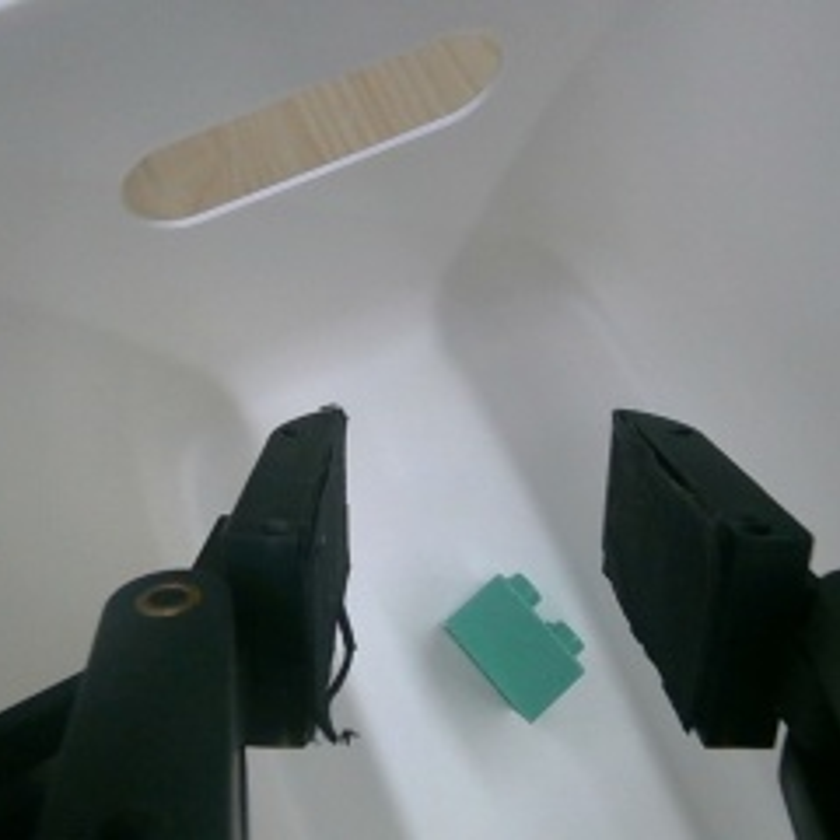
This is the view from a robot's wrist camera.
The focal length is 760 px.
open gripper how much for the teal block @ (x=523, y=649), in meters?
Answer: 0.020 m.
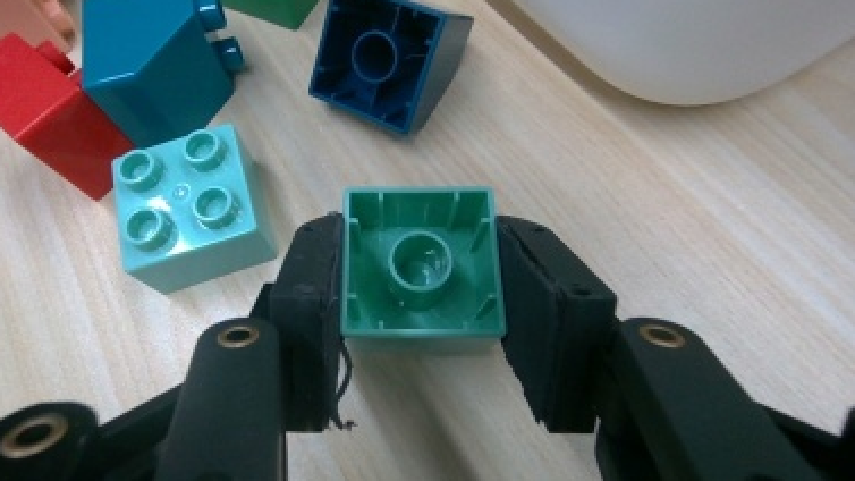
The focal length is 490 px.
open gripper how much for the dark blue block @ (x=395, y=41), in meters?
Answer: 0.036 m.
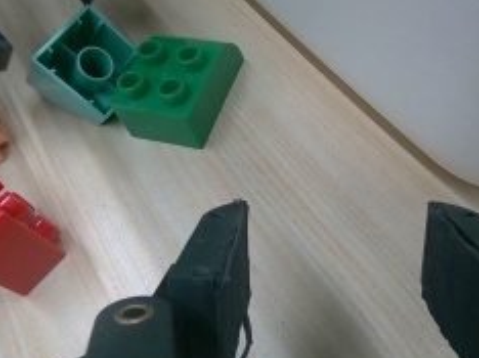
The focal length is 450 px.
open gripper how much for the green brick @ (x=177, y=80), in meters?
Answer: 0.036 m.
